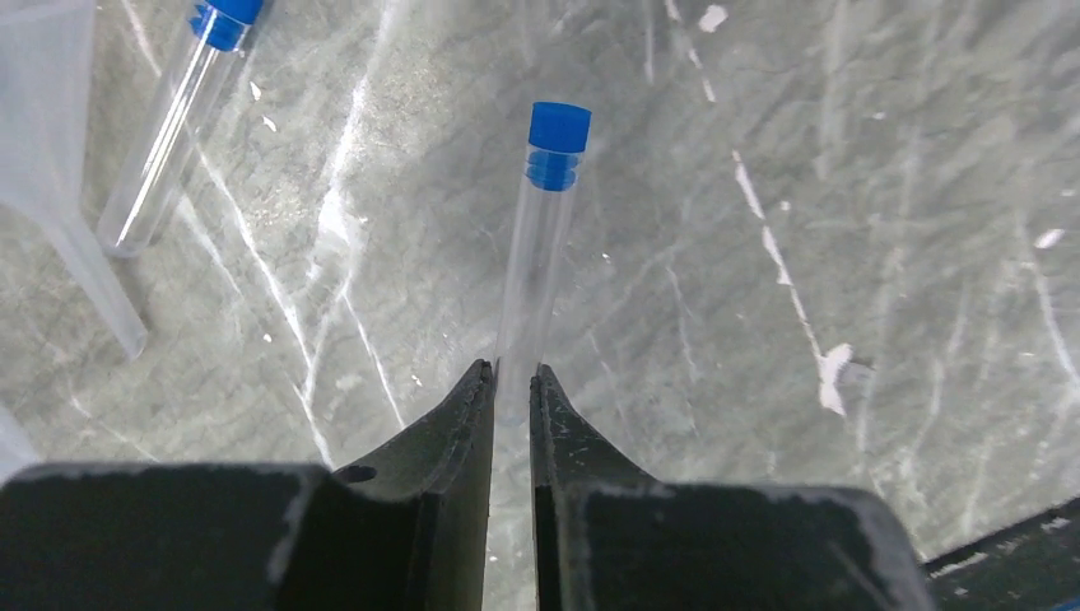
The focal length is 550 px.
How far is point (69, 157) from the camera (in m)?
0.150
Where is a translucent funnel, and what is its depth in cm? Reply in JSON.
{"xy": [46, 26], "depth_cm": 13.7}
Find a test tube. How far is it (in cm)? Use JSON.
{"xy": [215, 28], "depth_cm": 13.4}
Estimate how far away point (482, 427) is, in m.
0.106
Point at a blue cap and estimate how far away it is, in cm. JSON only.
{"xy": [561, 120], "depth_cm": 11.5}
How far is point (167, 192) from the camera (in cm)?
15.6
